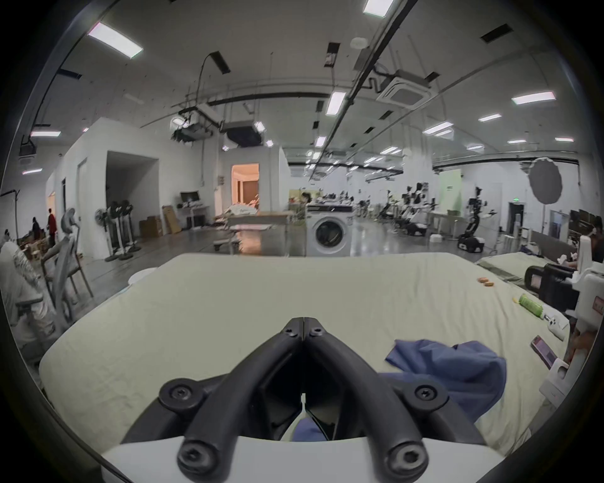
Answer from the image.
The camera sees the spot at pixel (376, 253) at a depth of 10.0 ft.
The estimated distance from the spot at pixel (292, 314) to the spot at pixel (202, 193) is 22.3 ft.
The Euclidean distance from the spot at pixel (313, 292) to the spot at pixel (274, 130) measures 31.9 ft.
